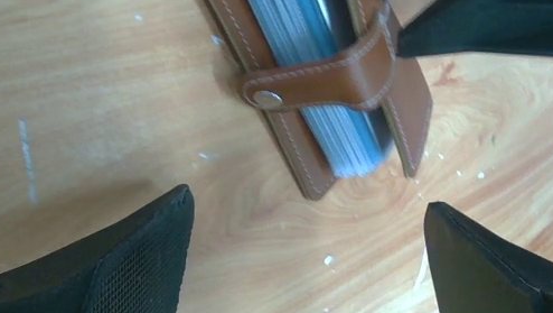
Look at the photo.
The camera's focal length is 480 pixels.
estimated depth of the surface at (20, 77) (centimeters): 13.3
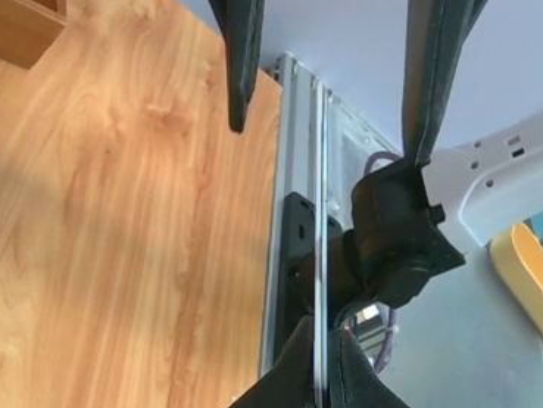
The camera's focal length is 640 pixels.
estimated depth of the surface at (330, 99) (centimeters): 76.0
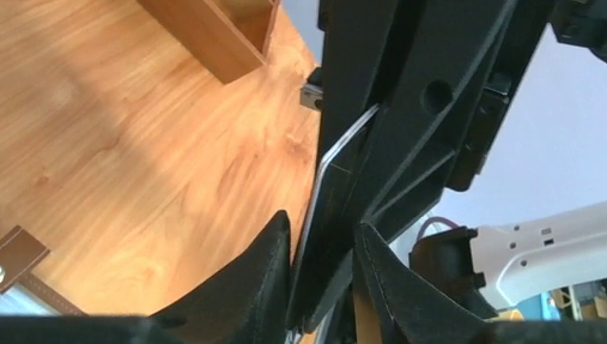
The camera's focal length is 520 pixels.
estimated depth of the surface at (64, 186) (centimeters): 32.1
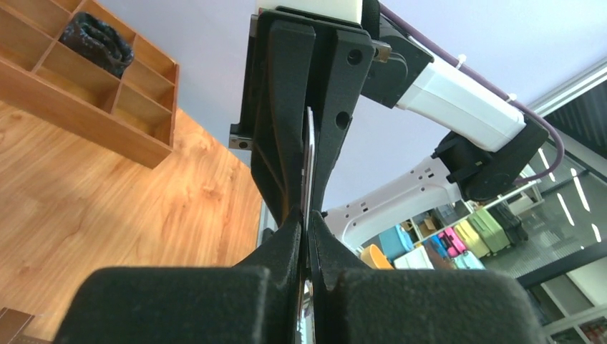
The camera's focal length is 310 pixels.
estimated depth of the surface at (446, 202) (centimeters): 43.0
